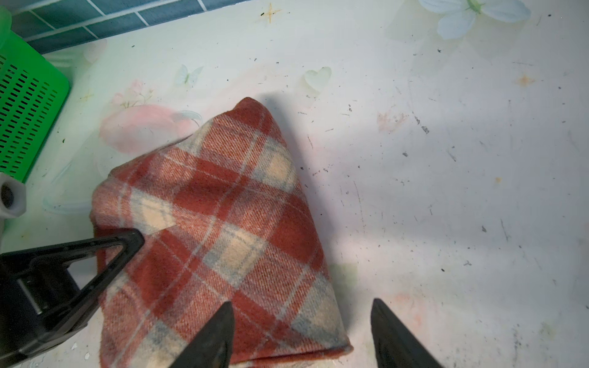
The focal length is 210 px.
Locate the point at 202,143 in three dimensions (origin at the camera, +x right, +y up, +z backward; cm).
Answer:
(-9.3, 4.4, -19.9)

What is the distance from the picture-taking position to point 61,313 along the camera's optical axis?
0.481 feet

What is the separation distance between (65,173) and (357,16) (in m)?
0.470

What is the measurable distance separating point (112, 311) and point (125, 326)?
1.8cm

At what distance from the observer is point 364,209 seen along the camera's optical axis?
0.208 meters

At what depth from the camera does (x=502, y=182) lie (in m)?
0.188

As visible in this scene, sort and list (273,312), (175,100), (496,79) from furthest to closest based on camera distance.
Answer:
(175,100) → (496,79) → (273,312)

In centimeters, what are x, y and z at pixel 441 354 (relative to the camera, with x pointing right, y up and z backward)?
(11.6, -12.4, -16.9)

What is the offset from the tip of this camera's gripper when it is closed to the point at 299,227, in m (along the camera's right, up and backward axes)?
(0.001, 0.022, -0.087)

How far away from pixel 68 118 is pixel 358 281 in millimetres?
498

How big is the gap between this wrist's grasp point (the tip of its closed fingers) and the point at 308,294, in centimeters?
7.5

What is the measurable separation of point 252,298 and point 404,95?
244mm

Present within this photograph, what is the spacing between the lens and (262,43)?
0.290 metres

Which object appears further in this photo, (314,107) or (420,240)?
(314,107)

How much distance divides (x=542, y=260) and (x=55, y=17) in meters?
0.762

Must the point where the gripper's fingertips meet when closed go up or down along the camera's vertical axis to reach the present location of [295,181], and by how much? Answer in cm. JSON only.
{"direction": "up", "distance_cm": 6.0}

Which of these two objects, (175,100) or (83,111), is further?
(83,111)

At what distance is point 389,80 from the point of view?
23.6 centimetres

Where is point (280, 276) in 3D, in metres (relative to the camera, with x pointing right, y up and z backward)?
(-0.015, -0.064, -0.168)

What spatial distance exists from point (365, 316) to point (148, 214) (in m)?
0.220

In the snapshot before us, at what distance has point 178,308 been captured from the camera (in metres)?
0.175

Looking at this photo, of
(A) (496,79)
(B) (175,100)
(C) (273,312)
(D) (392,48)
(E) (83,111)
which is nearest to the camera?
(C) (273,312)

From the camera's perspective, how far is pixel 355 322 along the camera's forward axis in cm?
18.7

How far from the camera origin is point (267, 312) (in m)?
0.162

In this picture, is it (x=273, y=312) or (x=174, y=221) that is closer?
(x=273, y=312)

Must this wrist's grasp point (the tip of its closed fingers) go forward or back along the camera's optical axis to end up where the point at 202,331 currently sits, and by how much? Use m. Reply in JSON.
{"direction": "back", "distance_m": 0.019}

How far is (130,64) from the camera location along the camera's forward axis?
340 millimetres
